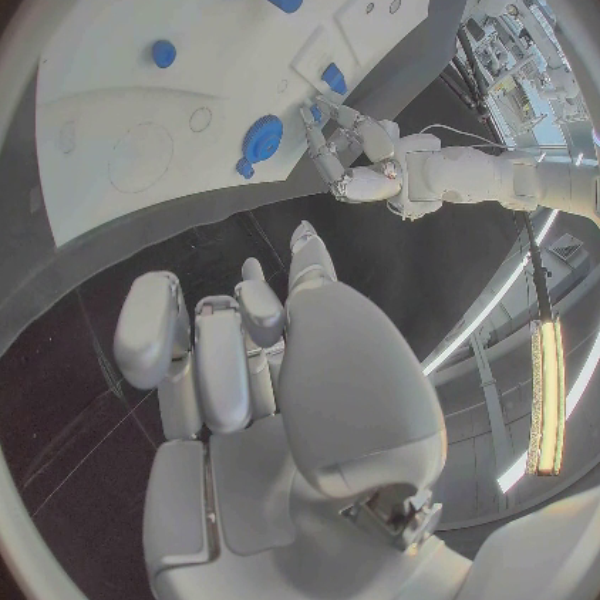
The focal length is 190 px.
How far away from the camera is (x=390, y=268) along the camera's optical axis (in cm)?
94.8

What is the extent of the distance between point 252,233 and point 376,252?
651mm

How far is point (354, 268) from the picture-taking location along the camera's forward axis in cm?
98.8

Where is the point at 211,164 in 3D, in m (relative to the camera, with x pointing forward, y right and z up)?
(0.201, -0.112, 0.134)

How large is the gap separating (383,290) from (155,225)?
104.6 cm

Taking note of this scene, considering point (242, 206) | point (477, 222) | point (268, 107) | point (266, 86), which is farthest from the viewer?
point (477, 222)

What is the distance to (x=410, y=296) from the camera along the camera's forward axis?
0.989 meters

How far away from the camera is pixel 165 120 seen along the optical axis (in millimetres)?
112

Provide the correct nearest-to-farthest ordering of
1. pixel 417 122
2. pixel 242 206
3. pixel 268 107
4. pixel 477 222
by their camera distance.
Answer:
pixel 268 107 → pixel 242 206 → pixel 417 122 → pixel 477 222

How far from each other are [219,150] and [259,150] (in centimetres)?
5.3

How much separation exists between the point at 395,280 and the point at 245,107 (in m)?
1.000

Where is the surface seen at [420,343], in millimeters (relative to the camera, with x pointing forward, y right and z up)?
(1074, 772, -228)

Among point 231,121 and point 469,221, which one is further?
point 469,221

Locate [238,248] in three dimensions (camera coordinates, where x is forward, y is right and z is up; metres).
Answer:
(0.877, -0.297, 0.198)

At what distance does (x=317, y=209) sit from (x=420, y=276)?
2.088ft

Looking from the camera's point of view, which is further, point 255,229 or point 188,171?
point 255,229

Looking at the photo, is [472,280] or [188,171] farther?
[472,280]

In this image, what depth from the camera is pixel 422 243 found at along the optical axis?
0.848 m

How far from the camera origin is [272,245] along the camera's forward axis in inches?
40.89

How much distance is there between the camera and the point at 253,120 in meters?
0.190

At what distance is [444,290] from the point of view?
2.957 feet

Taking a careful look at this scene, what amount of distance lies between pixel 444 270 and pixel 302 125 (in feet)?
3.258

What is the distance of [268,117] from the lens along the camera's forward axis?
0.199m
